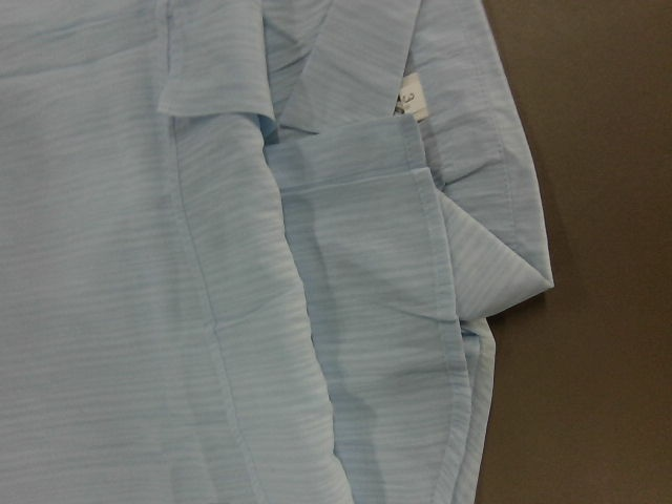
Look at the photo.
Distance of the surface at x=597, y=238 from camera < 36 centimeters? yep
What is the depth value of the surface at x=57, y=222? around 31 centimeters
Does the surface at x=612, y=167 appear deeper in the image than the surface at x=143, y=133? nope
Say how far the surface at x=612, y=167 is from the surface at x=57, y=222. around 32 centimeters
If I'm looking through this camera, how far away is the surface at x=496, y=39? around 24 centimeters
